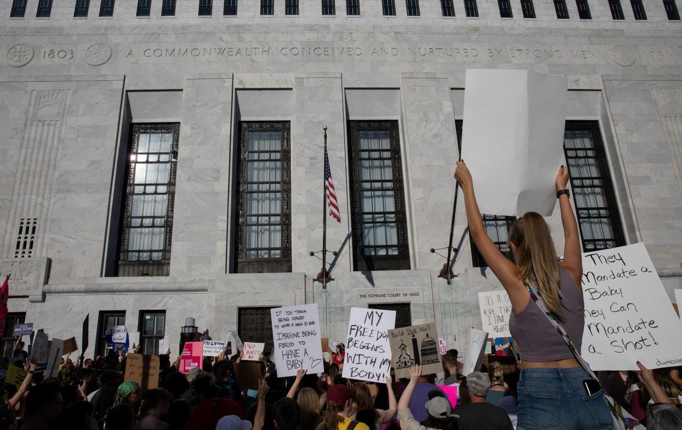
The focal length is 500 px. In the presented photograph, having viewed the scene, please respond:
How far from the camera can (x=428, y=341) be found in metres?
6.79

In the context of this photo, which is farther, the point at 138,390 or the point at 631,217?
the point at 631,217

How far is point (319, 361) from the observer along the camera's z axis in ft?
25.4

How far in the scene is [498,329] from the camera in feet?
36.2

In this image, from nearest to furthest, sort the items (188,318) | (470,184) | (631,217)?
(470,184)
(188,318)
(631,217)

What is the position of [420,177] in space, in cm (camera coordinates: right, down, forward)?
(332, -159, 2075)

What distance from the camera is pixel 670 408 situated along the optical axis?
361 cm

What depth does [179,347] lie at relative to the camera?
17.2m

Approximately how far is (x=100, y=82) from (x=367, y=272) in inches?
564

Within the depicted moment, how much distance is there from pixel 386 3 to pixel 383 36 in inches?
94.2

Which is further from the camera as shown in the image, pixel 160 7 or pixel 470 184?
pixel 160 7

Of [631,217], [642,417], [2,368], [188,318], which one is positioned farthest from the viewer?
[631,217]

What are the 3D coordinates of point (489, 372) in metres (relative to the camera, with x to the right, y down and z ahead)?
(1.95, 2.07, 6.50)

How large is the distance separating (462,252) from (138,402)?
1527 cm

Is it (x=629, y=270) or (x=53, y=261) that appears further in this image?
(x=53, y=261)

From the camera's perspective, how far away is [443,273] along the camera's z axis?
1911cm

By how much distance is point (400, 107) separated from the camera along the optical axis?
22609mm

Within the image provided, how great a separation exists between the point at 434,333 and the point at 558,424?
4.49 m

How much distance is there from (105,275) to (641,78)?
82.5 ft

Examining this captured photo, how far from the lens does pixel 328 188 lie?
17.6 m

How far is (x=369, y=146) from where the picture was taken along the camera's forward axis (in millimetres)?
22578

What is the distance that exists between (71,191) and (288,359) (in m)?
16.2

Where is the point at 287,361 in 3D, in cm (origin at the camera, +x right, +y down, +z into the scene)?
(-84, 229, 777)
